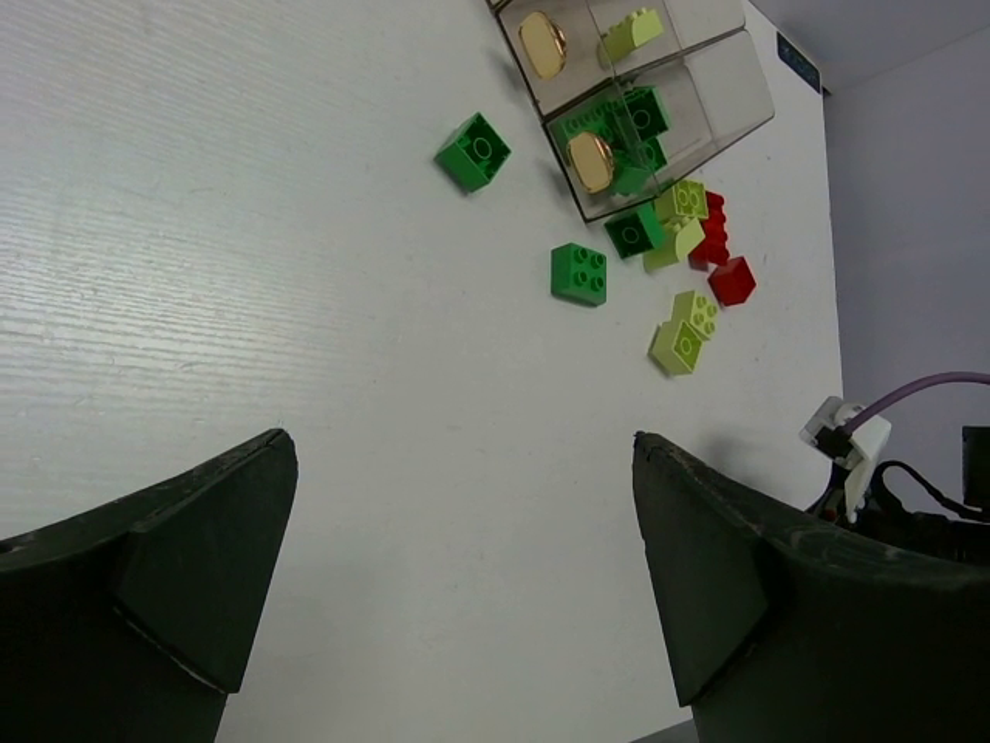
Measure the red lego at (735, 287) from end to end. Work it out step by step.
Physical size ≈ 3.7 cm
Endpoints: (724, 265), (742, 302)
Apparent size = √((742 − 724)² + (302 − 265)²) = 41 px
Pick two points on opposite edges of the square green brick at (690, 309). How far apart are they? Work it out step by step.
Physical size ≈ 3.8 cm
Endpoints: (675, 300), (714, 324)
Apparent size = √((714 − 675)² + (324 − 300)²) = 46 px
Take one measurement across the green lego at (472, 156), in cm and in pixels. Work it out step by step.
Physical size ≈ 4.0 cm
Endpoints: (452, 177), (496, 133)
Apparent size = √((496 − 452)² + (177 − 133)²) = 62 px
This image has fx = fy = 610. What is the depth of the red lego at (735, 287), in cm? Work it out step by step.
Depth = focal length × physical size ÷ apparent size = 610 × 3.7 ÷ 41 = 55.0 cm
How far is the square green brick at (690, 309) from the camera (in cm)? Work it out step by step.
Depth = focal length × physical size ÷ apparent size = 610 × 3.8 ÷ 46 = 50.4 cm
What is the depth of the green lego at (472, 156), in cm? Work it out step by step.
Depth = focal length × physical size ÷ apparent size = 610 × 4.0 ÷ 62 = 39.4 cm
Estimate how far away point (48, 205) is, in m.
0.246
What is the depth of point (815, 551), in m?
0.075
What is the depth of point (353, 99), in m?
0.339
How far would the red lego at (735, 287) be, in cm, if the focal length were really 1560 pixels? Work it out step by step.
Depth = focal length × physical size ÷ apparent size = 1560 × 3.7 ÷ 41 = 140.8 cm
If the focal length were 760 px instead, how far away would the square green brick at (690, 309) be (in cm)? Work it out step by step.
Depth = focal length × physical size ÷ apparent size = 760 × 3.8 ÷ 46 = 62.8 cm
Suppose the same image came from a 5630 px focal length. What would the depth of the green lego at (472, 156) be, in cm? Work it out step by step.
Depth = focal length × physical size ÷ apparent size = 5630 × 4.0 ÷ 62 = 363.2 cm
